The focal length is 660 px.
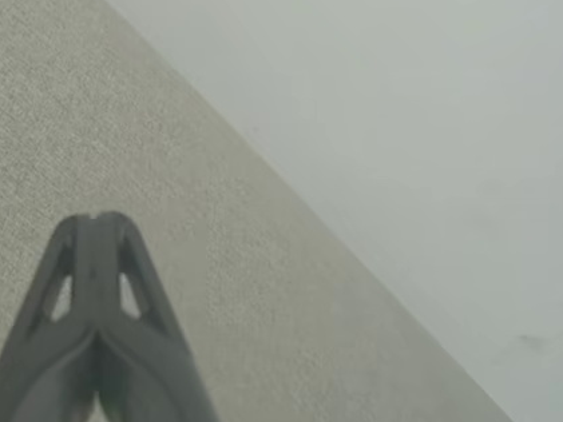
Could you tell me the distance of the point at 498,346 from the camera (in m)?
0.962

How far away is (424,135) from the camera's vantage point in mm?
746

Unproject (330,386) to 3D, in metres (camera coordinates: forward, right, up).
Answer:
(0.368, 0.024, -0.093)

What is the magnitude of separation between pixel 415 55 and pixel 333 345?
0.385m

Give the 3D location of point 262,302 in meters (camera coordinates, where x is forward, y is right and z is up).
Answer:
(0.351, -0.011, -0.047)

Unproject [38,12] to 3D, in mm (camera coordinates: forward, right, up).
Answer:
(315, -122, 102)

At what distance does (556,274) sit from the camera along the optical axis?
881 millimetres

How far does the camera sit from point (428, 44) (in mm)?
682

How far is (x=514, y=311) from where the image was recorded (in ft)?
3.016

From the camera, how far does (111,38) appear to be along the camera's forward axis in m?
0.370

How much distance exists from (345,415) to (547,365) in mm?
703

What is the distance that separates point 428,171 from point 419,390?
1.162 ft

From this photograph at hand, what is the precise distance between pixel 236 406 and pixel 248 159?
0.194 m

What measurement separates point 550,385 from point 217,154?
30.47 inches

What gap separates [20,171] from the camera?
9.63 inches

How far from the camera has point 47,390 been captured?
0.070m

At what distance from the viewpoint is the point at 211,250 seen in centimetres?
33.6
